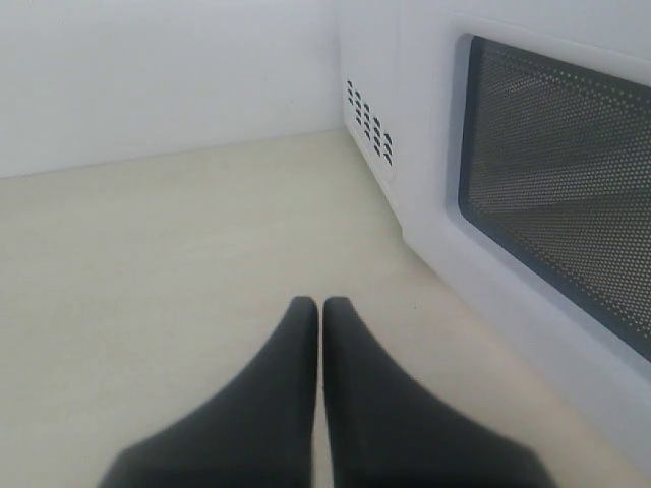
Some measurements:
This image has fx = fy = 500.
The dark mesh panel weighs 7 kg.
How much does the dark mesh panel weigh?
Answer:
The dark mesh panel weighs 7 kg.
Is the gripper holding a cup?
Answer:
No, it isn't.
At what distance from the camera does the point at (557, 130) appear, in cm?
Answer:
24.3 cm
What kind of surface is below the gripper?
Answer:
A plain, pale beige flat surface.
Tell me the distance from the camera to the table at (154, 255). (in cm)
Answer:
47.7 cm
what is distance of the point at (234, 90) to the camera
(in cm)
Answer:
63.0 cm
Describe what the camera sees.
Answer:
Two dark gripper fingers point into view from the bottom edge, over a bare, pale beige surface. A white panel runs along the back, and on the right is a white structure with small vent holes and a dark mesh panel.
